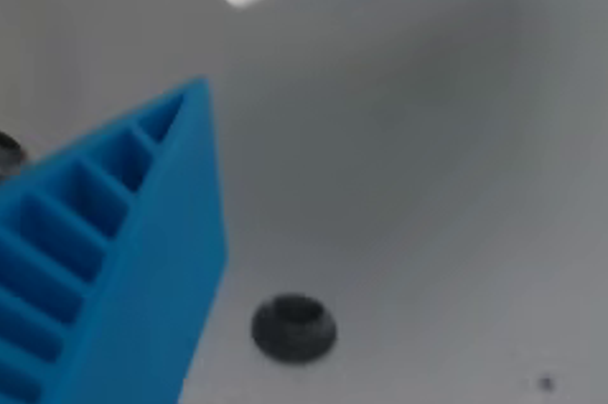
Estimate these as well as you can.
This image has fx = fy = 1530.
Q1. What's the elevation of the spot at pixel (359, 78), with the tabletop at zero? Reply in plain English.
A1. It's 0.0 cm up.

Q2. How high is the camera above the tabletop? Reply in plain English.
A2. The camera is at 27.4 cm.

